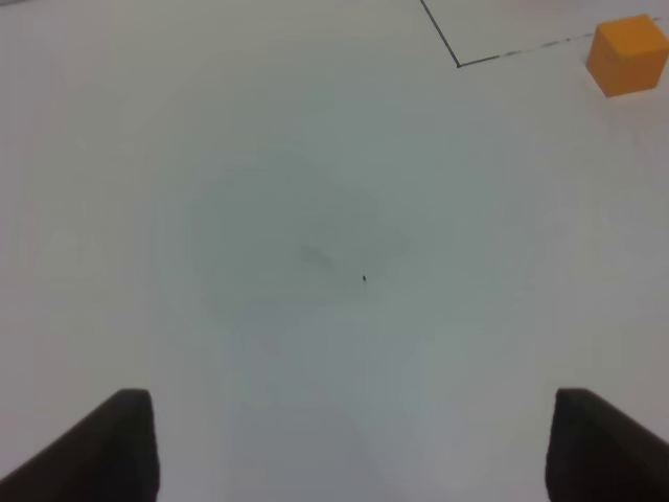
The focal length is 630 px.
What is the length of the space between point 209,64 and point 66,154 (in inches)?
5.70

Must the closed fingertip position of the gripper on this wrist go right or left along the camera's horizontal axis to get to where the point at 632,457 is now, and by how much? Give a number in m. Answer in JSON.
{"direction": "right", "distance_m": 0.039}

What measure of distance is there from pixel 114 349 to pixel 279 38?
1.063 ft

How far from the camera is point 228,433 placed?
13.76 inches

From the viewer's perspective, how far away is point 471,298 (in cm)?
39.1

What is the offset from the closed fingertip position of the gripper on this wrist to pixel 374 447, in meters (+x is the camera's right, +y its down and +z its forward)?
(0.015, 0.072, 0.214)

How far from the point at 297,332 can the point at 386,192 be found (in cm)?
12.6

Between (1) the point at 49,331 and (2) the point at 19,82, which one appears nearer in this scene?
(1) the point at 49,331

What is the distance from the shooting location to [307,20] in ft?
1.923

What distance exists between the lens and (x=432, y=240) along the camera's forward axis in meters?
0.421

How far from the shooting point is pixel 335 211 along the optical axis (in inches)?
17.43

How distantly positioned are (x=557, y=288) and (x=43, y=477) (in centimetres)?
35.1

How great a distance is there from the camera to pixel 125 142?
50.2cm

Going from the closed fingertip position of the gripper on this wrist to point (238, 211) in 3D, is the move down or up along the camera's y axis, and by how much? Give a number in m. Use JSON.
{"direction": "up", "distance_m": 0.061}

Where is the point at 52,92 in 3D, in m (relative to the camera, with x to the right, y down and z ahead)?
(-0.245, -0.138, 0.546)

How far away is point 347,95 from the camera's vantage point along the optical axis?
0.519 metres

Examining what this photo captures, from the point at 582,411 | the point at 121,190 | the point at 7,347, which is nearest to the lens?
the point at 582,411

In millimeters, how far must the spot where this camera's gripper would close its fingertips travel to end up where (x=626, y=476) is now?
49

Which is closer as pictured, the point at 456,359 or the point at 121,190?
the point at 456,359

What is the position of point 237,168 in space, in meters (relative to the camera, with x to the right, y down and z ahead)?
(-0.077, -0.065, 0.476)

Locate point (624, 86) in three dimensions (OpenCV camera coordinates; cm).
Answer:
(21.8, -12.9, 49.0)

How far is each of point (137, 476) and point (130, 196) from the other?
15.12 inches

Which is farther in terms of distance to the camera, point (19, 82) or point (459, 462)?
point (19, 82)

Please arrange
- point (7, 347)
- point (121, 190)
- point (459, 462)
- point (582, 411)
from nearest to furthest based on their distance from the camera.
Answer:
point (582, 411) → point (459, 462) → point (7, 347) → point (121, 190)

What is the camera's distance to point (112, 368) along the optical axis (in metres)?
0.380

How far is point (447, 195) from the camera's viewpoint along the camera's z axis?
445mm

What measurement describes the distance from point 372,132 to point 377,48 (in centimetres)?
10.6
